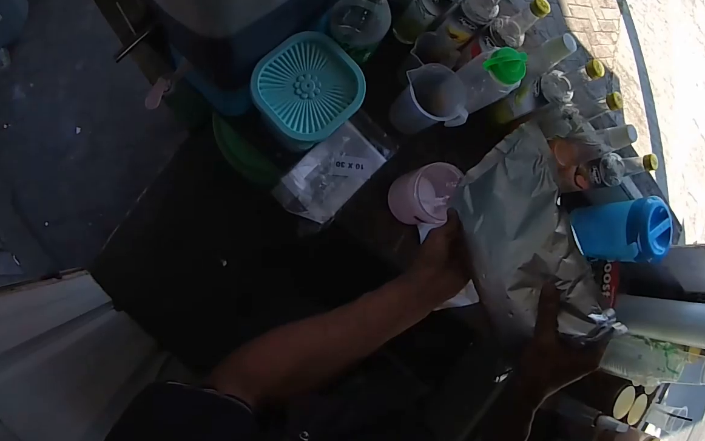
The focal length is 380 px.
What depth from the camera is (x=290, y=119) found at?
0.465 m

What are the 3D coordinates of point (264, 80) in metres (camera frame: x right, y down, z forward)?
(-0.117, -0.177, 0.451)

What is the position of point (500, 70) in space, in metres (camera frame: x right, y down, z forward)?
(0.208, -0.212, 0.471)

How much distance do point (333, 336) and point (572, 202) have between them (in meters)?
0.679

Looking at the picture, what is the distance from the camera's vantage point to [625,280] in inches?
32.67

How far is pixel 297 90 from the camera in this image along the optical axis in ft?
1.527

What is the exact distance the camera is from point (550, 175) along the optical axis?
0.368 metres

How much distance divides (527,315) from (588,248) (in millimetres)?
392

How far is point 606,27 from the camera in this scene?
1.953 meters

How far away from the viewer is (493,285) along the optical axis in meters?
0.393

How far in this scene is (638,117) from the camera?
6.494 feet

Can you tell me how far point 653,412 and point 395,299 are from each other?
2.795 feet

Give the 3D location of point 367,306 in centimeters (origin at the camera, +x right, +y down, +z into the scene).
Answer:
(1.4, 8.8, 37.6)

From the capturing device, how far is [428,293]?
41.0 cm

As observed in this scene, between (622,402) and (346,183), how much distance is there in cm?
78.5

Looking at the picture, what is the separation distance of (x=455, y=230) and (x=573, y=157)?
345 millimetres

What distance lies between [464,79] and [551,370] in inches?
17.26

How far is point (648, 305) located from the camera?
617 millimetres
